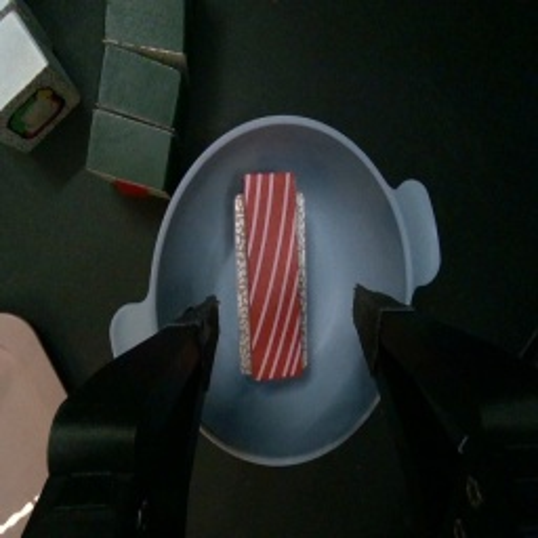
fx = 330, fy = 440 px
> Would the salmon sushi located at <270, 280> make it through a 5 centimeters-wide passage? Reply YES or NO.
YES
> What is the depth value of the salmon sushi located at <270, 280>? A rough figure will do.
I'd estimate 7 inches.
